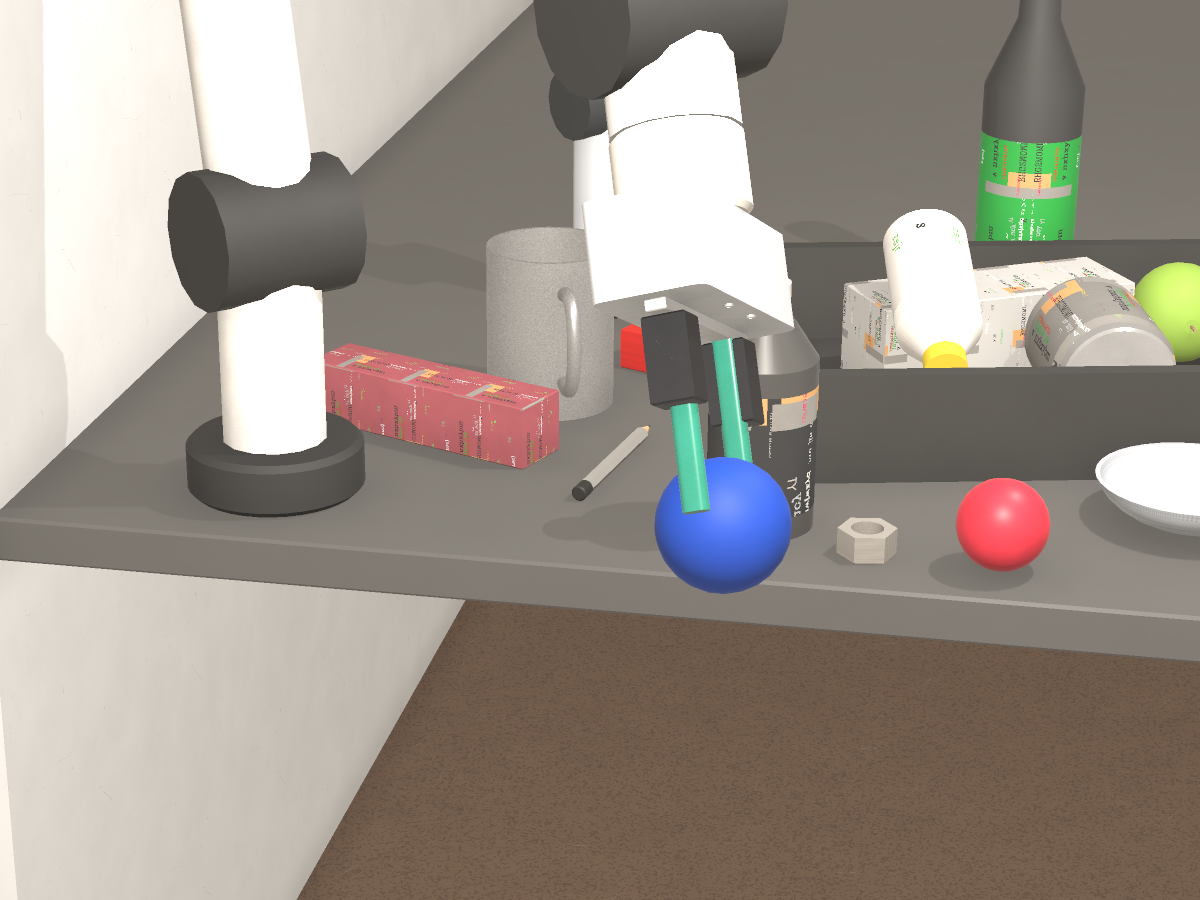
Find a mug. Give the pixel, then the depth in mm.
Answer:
(548, 318), 1778 mm

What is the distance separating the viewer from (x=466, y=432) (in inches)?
68.30

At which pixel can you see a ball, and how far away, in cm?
(1002, 524), 153.8 cm

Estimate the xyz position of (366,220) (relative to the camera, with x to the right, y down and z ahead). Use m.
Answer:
(-0.205, -0.201, 2.266)

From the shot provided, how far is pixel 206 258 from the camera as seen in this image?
159.6cm

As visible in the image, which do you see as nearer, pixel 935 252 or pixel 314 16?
pixel 935 252

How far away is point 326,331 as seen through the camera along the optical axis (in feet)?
6.507

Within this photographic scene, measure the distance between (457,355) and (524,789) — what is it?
0.787 m

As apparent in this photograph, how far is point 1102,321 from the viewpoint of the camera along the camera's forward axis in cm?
175.0

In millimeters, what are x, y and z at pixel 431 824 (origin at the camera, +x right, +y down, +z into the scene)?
(-165, 367, 2536)

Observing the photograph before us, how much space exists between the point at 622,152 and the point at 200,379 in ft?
2.255

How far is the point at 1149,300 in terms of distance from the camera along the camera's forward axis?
6.211 ft

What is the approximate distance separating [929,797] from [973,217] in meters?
0.633

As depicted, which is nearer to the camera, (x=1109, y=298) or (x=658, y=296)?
(x=658, y=296)

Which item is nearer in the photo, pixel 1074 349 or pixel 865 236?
pixel 1074 349

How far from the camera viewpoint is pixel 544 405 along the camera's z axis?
1726mm

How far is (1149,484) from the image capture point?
5.522 ft

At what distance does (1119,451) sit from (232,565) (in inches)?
22.69

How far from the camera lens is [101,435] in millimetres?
1772
